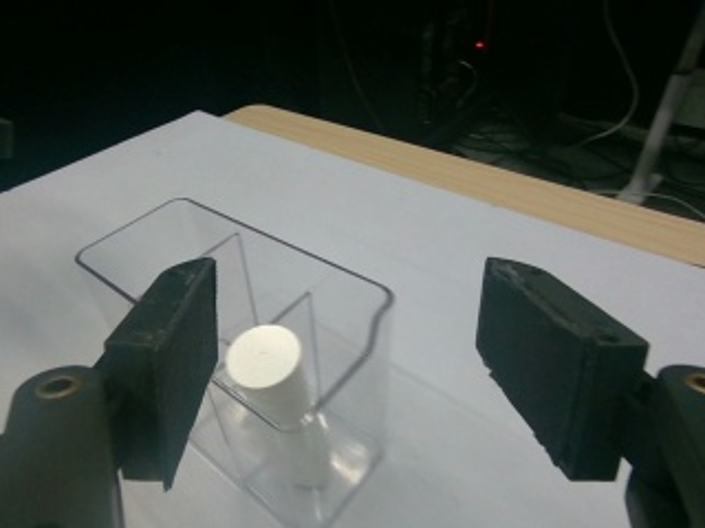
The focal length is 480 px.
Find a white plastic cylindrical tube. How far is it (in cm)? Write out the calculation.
Location: (265, 350)
Endpoints: (255, 329), (300, 485)
Span in the image = √((300 - 255)² + (485 - 329)²) = 162 px
Real span ≈ 5.6 cm
Distance = focal length × real span / span in the image = 480 × 5.6 / 162 = 16.6 cm
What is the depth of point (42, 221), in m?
0.435
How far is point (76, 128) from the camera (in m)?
0.902
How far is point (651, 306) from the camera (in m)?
0.284
